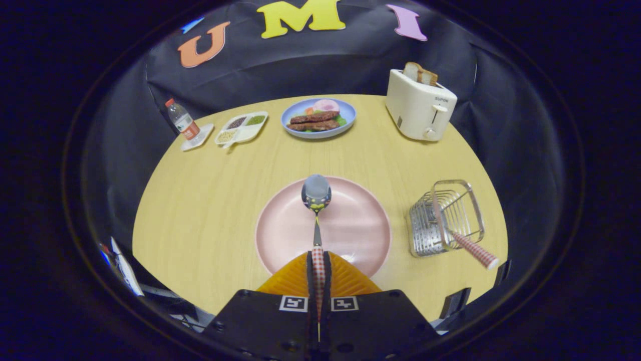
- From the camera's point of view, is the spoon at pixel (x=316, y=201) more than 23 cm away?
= No
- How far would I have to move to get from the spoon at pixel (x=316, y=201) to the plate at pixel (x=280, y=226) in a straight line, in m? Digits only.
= 0.104
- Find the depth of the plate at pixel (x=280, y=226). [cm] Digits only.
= 23.9
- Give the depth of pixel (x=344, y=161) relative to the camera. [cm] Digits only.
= 32.6
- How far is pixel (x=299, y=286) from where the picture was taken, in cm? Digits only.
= 8.0
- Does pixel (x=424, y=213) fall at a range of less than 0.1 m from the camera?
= No
